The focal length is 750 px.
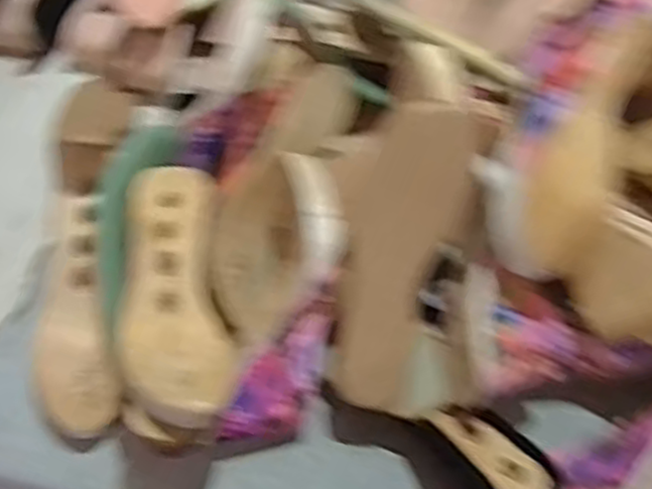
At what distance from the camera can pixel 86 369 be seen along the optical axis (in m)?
0.609

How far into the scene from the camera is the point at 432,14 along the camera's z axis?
2.544ft

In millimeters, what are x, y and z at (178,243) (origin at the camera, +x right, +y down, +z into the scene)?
(-122, -1, 600)

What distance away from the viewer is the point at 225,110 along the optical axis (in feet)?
2.186

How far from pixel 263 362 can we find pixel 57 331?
0.190m

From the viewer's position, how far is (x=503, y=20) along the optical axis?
29.90 inches

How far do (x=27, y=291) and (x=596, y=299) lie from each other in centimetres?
47.7

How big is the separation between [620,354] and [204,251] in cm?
35.0

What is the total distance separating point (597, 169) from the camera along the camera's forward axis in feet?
1.878

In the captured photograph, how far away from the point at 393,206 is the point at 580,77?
0.161 meters

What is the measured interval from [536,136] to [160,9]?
415 millimetres

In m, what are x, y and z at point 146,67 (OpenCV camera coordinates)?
(-0.190, -0.186, 0.774)

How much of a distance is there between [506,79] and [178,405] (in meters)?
0.360

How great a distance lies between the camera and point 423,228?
23.55 inches

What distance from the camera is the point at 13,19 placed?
0.768 m

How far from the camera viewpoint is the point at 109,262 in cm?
61.5

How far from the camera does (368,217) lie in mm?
611

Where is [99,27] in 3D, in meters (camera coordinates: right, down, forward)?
(-0.242, -0.230, 0.777)
